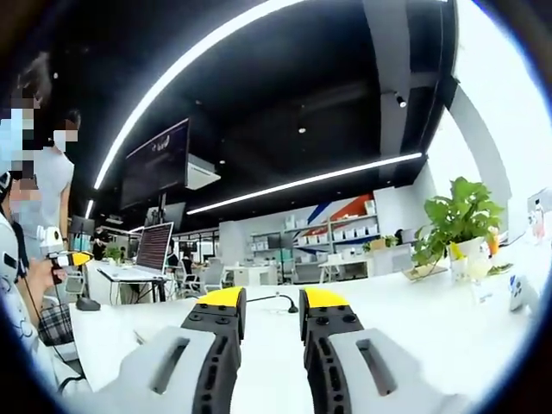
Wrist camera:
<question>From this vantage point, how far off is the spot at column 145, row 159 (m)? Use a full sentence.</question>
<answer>The distance between the lens and the spot at column 145, row 159 is 0.80 meters.</answer>
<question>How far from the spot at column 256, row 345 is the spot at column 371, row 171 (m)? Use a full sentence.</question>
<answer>The distance of the spot at column 371, row 171 from the spot at column 256, row 345 is about 4.75 meters.</answer>
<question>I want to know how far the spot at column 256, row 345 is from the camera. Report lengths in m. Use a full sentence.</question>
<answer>The spot at column 256, row 345 is at a depth of 0.30 meters.</answer>
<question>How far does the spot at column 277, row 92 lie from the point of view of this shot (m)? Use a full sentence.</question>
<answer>Seen from the camera, the spot at column 277, row 92 lies at a depth of 2.16 meters.</answer>
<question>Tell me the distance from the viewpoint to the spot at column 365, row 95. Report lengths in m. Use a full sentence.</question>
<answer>The z-distance from the camera to the spot at column 365, row 95 is 2.12 meters.</answer>
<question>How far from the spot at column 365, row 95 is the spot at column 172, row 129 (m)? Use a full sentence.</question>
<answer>The straight-line distance between the spot at column 172, row 129 and the spot at column 365, row 95 is 2.66 meters.</answer>
